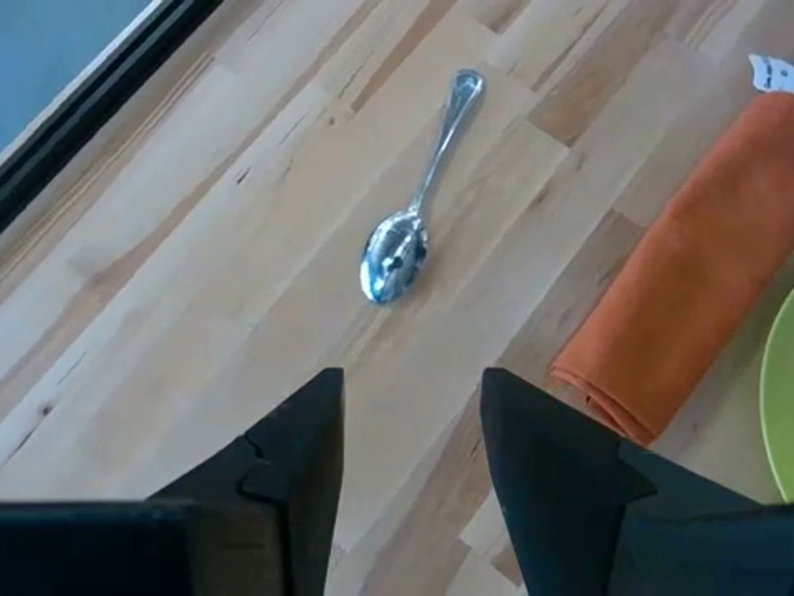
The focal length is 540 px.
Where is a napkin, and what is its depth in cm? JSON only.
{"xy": [702, 249], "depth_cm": 33.2}
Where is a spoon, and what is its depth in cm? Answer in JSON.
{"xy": [417, 224], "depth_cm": 35.6}
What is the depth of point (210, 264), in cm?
36.1
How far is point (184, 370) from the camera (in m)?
0.347
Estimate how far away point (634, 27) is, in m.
0.391
